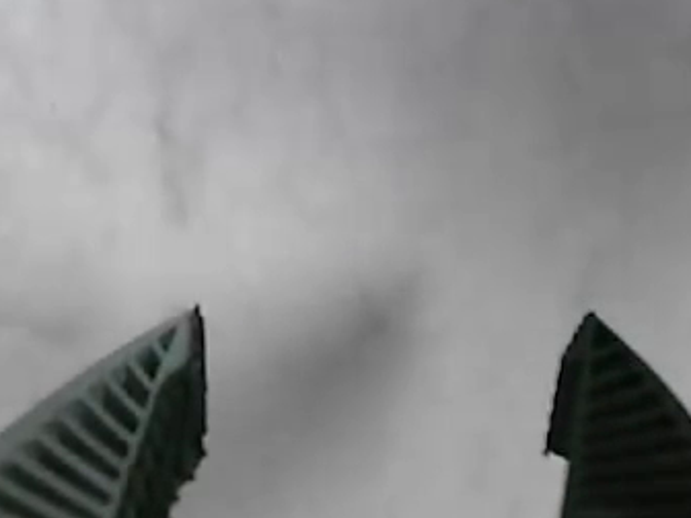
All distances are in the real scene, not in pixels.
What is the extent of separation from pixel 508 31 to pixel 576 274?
40 millimetres

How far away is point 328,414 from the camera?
0.152 metres

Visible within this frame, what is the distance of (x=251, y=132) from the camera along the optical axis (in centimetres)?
15.5

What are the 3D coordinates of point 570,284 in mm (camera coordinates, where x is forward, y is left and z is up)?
(150, -34, -4)

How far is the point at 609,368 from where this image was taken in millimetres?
118

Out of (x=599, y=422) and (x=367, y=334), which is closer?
(x=599, y=422)

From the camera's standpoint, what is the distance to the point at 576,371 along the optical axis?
12.0 centimetres

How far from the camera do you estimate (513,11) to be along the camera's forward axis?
0.498 ft

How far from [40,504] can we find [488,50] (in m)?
0.098

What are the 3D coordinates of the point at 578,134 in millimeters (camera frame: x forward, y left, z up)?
(150, -36, 20)

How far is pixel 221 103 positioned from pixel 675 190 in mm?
73

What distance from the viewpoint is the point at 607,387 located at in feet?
0.379

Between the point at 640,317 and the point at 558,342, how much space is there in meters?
0.013

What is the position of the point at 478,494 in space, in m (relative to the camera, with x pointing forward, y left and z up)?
(0.150, -0.020, -0.035)

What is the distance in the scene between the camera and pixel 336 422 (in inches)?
5.99

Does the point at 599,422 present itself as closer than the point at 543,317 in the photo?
Yes

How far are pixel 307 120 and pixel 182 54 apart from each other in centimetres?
2.5

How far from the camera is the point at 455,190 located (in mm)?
152

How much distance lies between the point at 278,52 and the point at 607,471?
8.5cm

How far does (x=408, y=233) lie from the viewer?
152 mm
